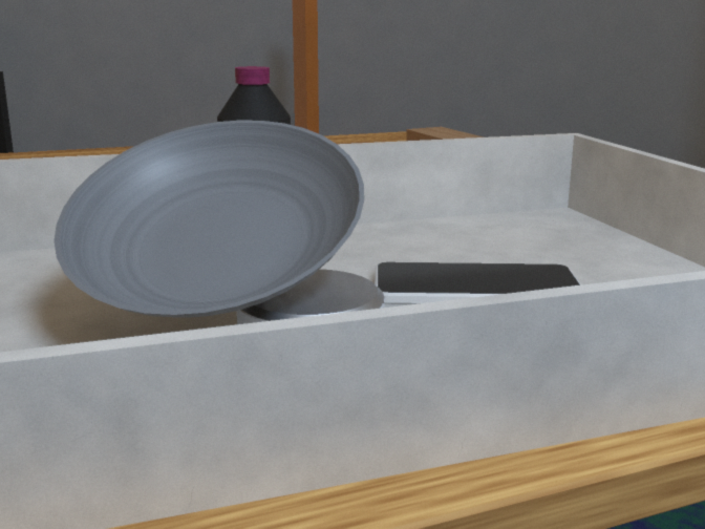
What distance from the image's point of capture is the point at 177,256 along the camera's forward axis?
19.25 inches

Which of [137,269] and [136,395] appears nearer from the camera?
[136,395]

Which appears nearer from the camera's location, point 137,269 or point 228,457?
point 228,457

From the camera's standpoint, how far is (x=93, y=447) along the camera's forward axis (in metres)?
0.308

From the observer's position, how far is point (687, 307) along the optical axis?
1.234 ft

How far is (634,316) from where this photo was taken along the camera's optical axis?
0.368m

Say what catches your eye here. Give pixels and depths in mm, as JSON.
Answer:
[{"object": "phone", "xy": [465, 280], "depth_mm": 564}, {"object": "bowl", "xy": [209, 218], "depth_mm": 514}]

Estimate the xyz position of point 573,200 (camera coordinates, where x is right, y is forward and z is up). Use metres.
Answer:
(0.217, 0.789, 0.062)

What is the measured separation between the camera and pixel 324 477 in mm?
343

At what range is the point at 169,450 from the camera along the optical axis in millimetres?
318

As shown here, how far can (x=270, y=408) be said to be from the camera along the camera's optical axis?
0.326 meters

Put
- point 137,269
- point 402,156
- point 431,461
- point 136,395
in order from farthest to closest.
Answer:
1. point 402,156
2. point 137,269
3. point 431,461
4. point 136,395

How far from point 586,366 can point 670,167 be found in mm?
341

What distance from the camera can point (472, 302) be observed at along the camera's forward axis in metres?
0.344

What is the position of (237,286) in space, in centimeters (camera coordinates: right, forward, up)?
(-6.5, 46.5, -1.2)

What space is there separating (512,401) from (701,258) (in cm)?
33.6

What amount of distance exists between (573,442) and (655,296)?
0.078m

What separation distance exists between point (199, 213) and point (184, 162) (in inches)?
1.67
